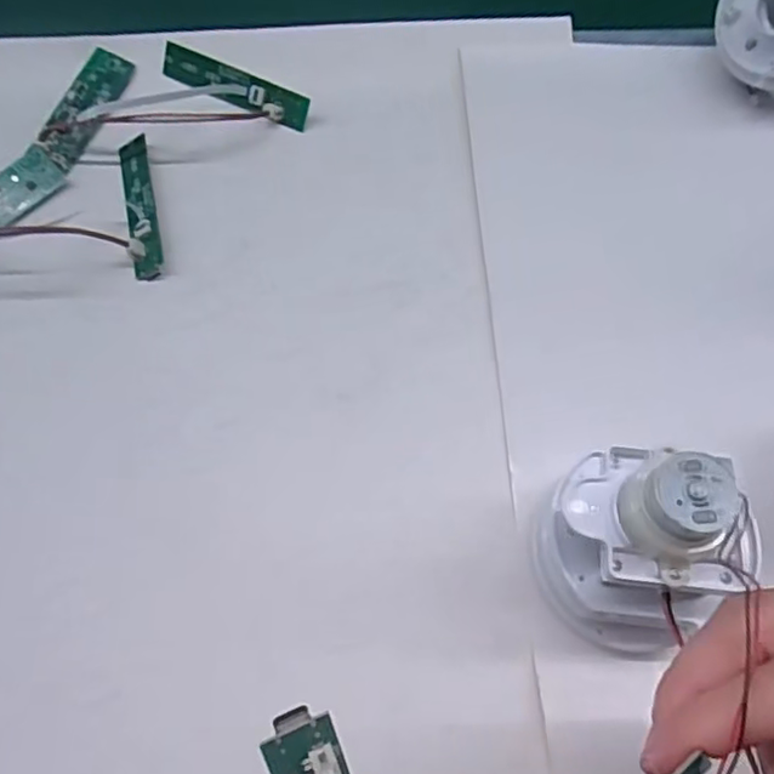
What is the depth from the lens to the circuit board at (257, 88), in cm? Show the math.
Edges: (164, 57), (307, 116)
Actual size parallel to the image plane ≈ 8.2 cm
Apparent size = √((307 - 164)² + (116 - 57)²) = 155 px
Focal length ≈ 710 px
Depth = focal length × actual size / apparent size = 710 × 8.2 / 155 = 37.6 cm
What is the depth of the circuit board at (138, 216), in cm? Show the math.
Edges: (131, 139), (151, 280)
Actual size parallel to the image plane ≈ 6.9 cm
Apparent size = √((151 - 131)² + (280 - 139)²) = 142 px
Depth = focal length × actual size / apparent size = 710 × 6.9 / 142 = 34.5 cm
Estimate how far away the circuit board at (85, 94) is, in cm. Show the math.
Edges: (119, 55), (50, 156)
Actual size parallel to the image plane ≈ 6.4 cm
Apparent size = √((119 - 50)² + (156 - 55)²) = 122 px
Depth = focal length × actual size / apparent size = 710 × 6.4 / 122 = 37.2 cm
